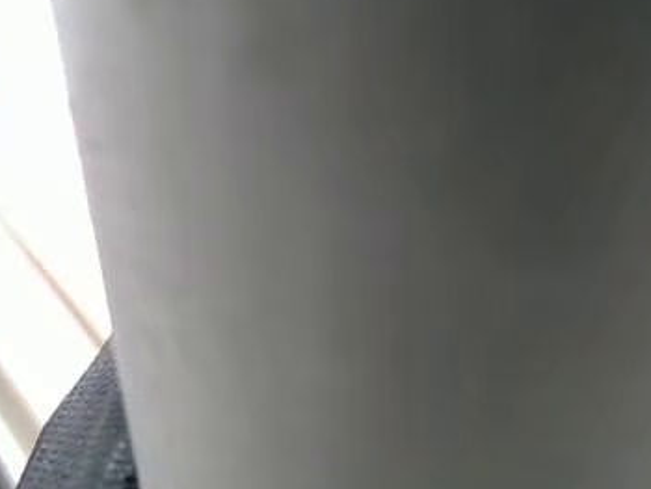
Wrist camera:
The camera is separated from the spot at pixel <415, 34> by 4.3 cm.
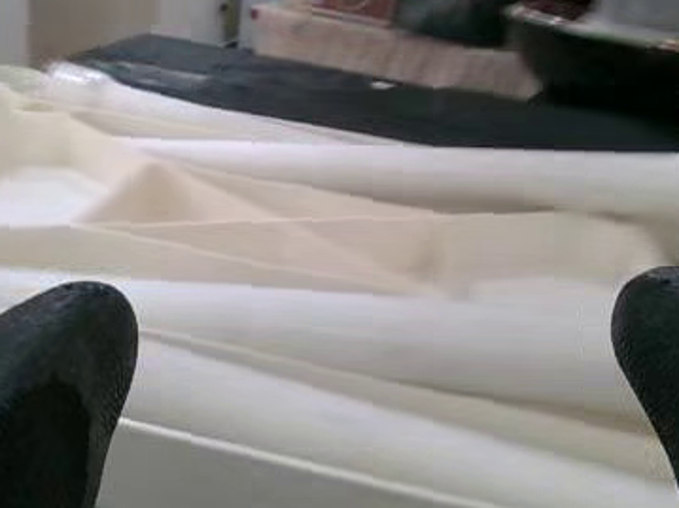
The camera is separated from the spot at pixel <659, 297> by 9.5 cm.
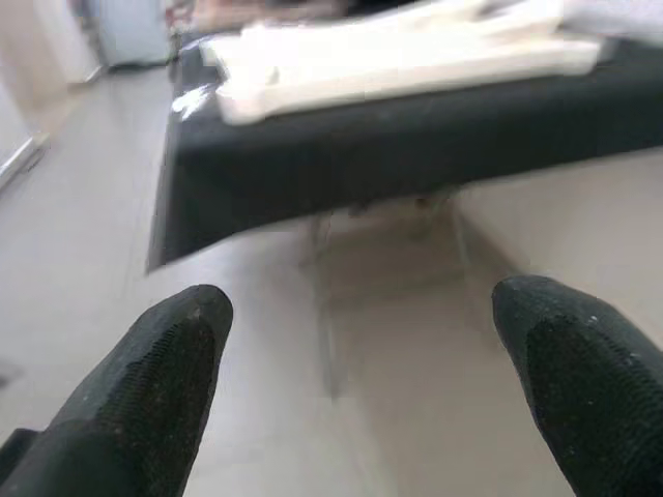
The camera is separated from the spot at pixel <197, 300> by 8.6 cm.
